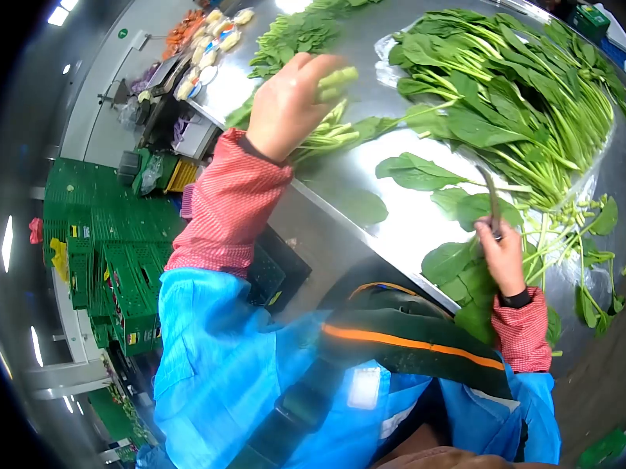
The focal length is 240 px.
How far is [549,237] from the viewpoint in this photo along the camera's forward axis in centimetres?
33.1

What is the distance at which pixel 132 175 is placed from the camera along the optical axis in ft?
4.789

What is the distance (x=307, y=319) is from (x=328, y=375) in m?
0.071

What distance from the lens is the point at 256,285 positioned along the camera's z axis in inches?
63.99

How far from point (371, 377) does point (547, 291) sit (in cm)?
47.9

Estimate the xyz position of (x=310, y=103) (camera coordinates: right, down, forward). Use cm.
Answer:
(-0.6, -13.1, 21.6)

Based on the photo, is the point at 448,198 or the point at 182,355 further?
the point at 448,198

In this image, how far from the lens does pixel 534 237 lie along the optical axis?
35.9cm

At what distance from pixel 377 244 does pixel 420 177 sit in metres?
0.184

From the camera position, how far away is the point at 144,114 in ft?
3.914

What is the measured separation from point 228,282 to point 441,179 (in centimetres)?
46.3

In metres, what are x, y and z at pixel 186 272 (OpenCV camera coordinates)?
(-0.159, 0.047, 0.269)

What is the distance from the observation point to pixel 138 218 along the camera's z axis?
149.8 centimetres

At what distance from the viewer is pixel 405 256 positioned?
0.510 metres

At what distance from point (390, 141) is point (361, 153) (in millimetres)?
133

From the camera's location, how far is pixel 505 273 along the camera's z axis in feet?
0.825

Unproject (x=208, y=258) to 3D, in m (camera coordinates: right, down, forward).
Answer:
(-0.128, 0.028, 0.272)

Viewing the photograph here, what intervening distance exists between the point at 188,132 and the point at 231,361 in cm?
189.2

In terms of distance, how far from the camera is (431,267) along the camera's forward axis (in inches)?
18.58
